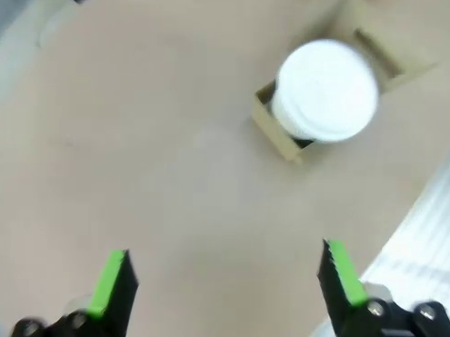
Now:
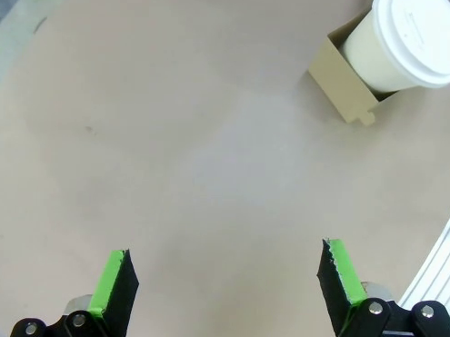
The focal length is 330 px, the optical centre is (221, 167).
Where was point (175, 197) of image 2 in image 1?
[130, 211]
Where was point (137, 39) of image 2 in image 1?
[113, 74]
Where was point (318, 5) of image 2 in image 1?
[274, 51]
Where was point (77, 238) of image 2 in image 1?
[51, 236]
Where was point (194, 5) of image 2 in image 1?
[163, 46]
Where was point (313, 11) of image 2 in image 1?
[268, 56]
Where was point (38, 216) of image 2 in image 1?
[22, 215]
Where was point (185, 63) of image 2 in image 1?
[149, 98]
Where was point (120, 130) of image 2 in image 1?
[91, 151]
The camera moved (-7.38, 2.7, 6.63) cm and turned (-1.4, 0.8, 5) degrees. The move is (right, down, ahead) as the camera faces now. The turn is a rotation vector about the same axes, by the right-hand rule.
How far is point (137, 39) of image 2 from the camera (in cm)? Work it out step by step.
In image 1: (113, 74)
Lens distortion: too large to triangulate
Estimated depth ~ 38.8 cm
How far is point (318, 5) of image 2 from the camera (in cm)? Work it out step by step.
In image 1: (274, 51)
Lens distortion: too large to triangulate
Estimated depth ~ 38.8 cm
